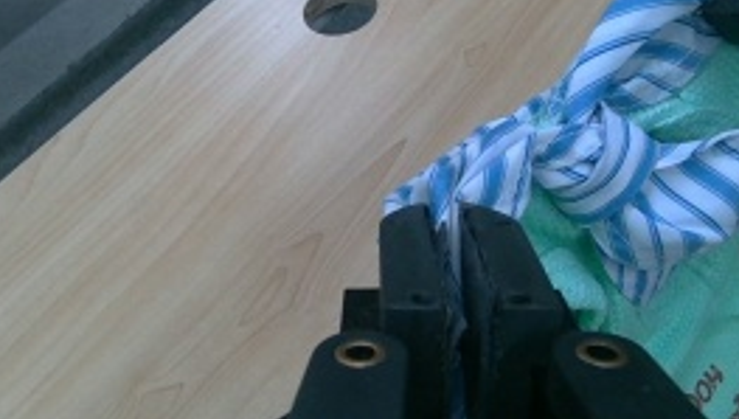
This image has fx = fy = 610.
At what distance from the camera does point (164,158) appear? (Unit: centimeters)
35.9 cm

At what distance from the camera does point (608,229) appear? (Unit: centimeters)
12.6 cm

At what distance from the camera does point (23,341) appear? (Unit: centimeters)
31.2 cm

At what distance from the camera does point (403,257) appear? (Unit: centimeters)
8.9 cm

At what distance from the camera does point (678,127) appear? (Unit: centimeters)
13.9 cm

At what distance from the camera does point (507,406) appear? (Unit: centimeters)
7.6 cm

how far point (23,341) from point (507,406)
(Unit: centimeters)
30.8 cm

